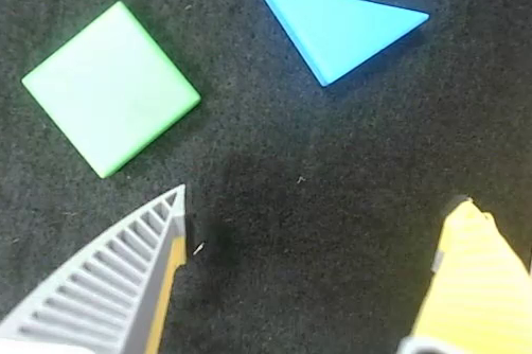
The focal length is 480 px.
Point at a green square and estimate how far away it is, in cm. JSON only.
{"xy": [109, 88], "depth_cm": 13.1}
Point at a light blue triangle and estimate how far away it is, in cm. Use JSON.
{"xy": [339, 32], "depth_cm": 13.3}
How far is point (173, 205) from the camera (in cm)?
12.1
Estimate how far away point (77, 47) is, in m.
0.132
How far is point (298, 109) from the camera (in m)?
0.142
